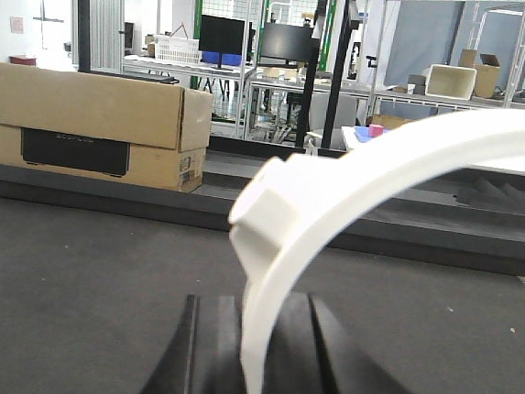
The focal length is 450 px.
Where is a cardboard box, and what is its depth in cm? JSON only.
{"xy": [133, 132], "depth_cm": 95.1}
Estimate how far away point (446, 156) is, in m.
0.083
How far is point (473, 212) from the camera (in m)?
1.188
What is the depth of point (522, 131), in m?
0.084
